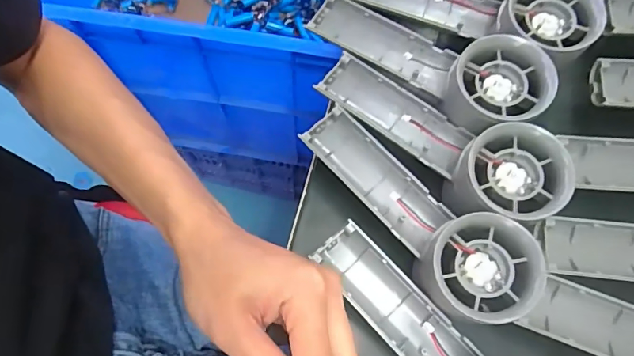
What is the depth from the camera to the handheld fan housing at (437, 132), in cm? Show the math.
Edges: (316, 88), (574, 186)
Physical size across the view ≈ 17.1 cm
Size in pixels = √((574 - 316)² + (186 - 88)²) = 276 px
Focal length ≈ 450 px
Depth = focal length · physical size / size in pixels = 450 · 17.1 / 276 = 27.9 cm
